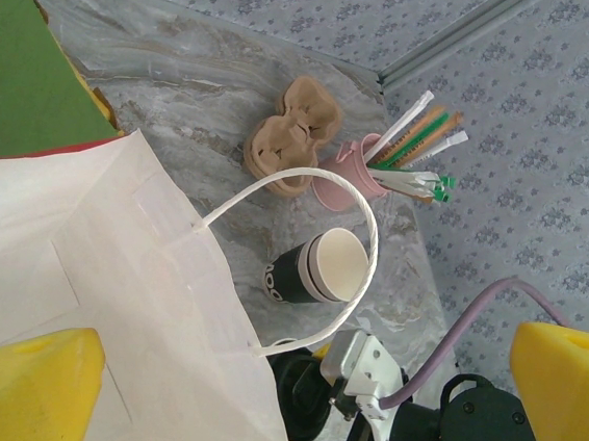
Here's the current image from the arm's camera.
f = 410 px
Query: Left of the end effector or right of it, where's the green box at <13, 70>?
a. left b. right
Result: a
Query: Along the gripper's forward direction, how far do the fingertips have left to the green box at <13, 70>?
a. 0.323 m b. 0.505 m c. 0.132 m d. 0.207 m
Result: a
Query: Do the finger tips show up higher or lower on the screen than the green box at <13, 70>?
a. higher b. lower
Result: b
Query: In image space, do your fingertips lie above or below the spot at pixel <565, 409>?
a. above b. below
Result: a
